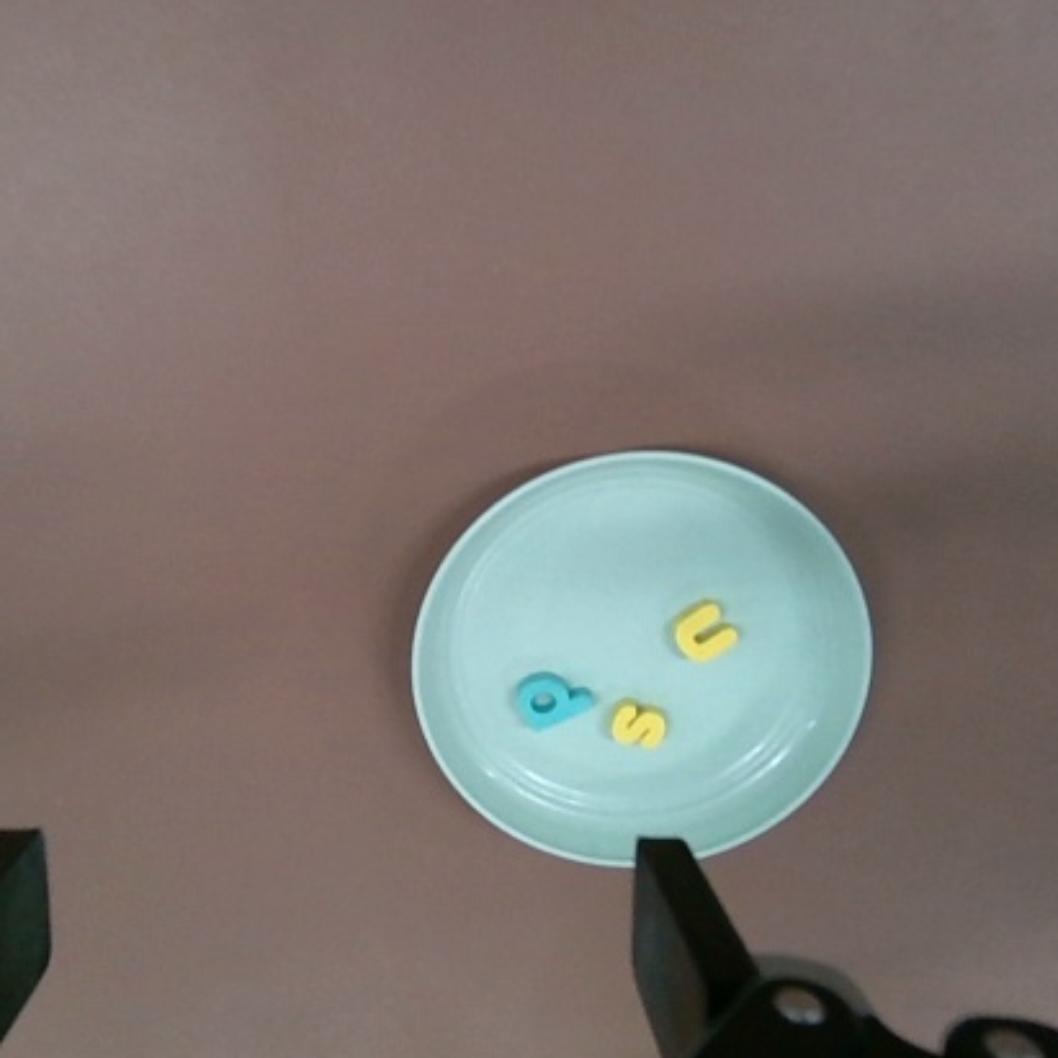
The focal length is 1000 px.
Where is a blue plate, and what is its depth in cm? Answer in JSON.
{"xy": [572, 580], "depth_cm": 44.4}
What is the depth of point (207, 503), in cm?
44.8
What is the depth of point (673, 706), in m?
0.459
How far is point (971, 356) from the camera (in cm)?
41.0
